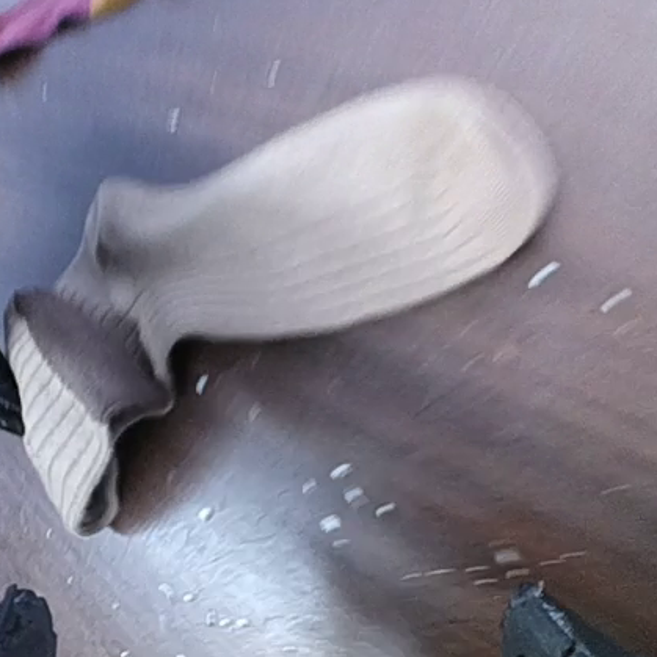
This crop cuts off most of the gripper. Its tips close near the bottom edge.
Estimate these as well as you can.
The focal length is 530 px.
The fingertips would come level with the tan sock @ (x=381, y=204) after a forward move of 10.1 cm.
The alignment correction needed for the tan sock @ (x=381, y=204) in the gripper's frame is 3.4 cm right and 6.2 cm up.
